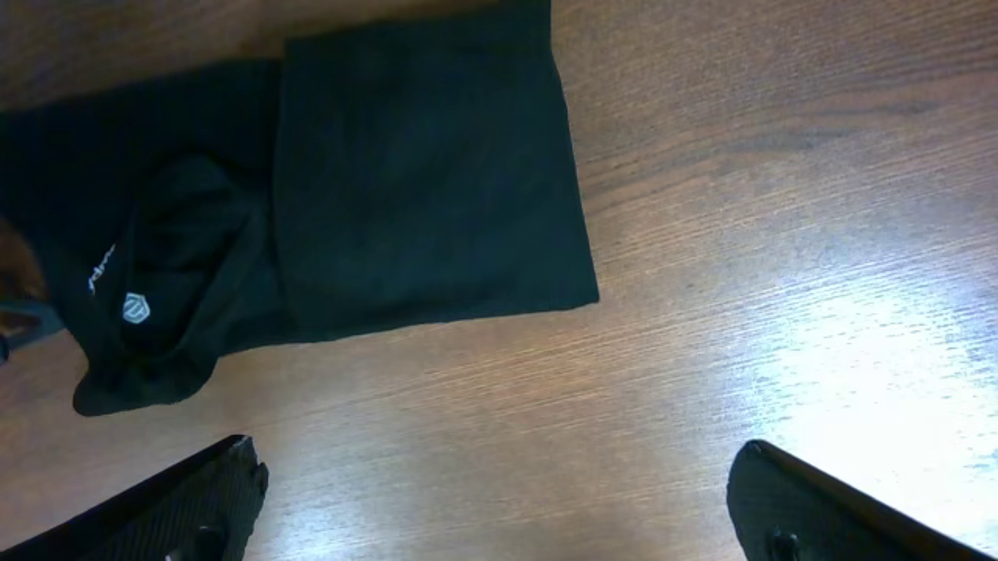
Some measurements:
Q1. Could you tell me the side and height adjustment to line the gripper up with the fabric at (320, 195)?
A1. Left by 9.3 centimetres, up by 0.1 centimetres

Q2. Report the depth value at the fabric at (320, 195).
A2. Approximately 26.5 centimetres

